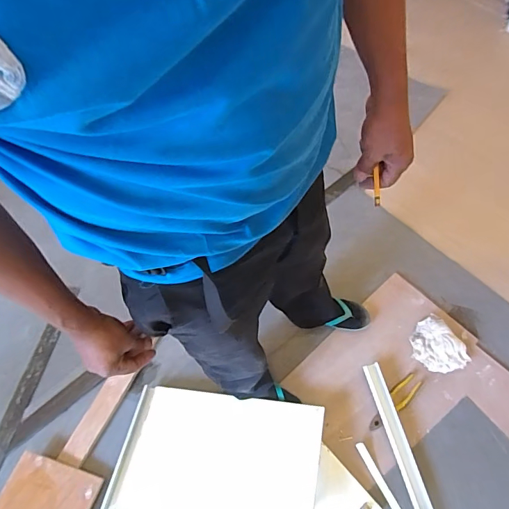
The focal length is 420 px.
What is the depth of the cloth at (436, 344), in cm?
130.0
